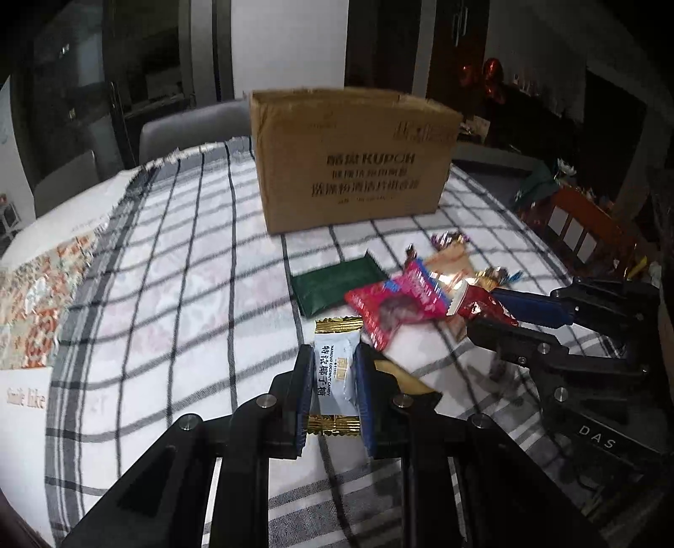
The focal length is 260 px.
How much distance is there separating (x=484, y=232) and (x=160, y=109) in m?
3.461

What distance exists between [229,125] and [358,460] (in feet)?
2.522

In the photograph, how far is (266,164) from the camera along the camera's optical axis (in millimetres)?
220

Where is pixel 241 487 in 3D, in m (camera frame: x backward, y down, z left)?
(-0.043, 0.046, 0.021)

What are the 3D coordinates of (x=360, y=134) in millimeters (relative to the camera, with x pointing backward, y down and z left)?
(-222, -149, -26)

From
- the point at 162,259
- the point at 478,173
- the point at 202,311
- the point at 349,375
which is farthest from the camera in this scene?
the point at 478,173

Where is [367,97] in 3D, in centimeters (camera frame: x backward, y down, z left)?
(-30.8, -28.2, -4.9)

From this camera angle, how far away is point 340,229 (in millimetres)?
306

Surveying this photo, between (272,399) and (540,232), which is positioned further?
(540,232)

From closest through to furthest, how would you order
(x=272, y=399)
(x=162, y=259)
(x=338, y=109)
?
1. (x=272, y=399)
2. (x=338, y=109)
3. (x=162, y=259)

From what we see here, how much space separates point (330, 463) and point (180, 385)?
0.132m

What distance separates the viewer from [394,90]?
7.639ft

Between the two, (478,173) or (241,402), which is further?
(478,173)

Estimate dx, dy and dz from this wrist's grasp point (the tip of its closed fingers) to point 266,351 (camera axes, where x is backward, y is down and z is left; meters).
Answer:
(-0.069, 0.018, 0.055)

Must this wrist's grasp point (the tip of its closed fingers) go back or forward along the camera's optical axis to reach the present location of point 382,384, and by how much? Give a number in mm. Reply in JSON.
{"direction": "back", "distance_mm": 41}

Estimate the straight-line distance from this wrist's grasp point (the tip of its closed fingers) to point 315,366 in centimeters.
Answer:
1.4

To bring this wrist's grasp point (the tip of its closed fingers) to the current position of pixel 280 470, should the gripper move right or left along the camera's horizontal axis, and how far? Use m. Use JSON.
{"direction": "left", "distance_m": 0.036}

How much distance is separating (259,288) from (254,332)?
4.9cm

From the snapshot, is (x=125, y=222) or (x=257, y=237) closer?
(x=257, y=237)

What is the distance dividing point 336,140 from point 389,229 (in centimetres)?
13.2

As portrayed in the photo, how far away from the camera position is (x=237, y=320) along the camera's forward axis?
0.218m

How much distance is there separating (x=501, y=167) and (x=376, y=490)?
3.309 meters

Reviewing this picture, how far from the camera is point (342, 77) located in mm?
1071

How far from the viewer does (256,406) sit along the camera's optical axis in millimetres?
75

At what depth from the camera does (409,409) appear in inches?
2.84

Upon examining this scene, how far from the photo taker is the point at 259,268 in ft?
0.854

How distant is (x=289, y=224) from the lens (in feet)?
0.932
